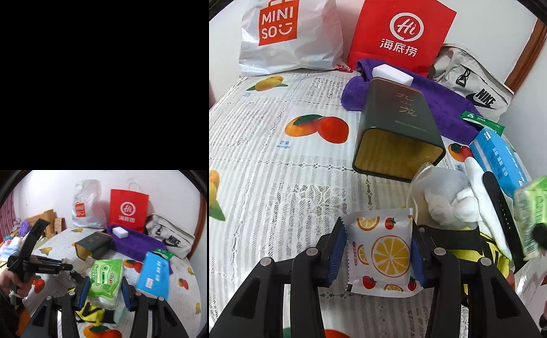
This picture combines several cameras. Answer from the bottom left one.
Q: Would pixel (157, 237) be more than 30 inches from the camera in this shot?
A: No.
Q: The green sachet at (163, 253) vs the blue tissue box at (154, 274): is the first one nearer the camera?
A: No.
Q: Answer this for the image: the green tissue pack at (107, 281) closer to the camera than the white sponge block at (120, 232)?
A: Yes.
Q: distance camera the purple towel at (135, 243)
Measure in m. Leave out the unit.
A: 0.378
